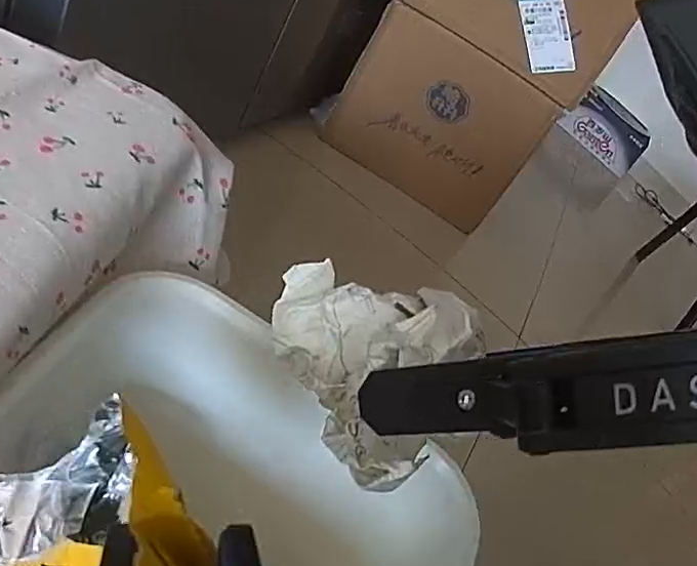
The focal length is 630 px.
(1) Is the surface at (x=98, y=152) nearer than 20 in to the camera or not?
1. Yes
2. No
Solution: 1.
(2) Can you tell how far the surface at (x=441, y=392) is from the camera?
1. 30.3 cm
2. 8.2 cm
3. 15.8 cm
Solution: 3.
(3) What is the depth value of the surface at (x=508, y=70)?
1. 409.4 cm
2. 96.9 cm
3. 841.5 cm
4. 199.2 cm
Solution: 2.
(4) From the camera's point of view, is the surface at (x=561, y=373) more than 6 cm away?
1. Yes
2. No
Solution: 1.
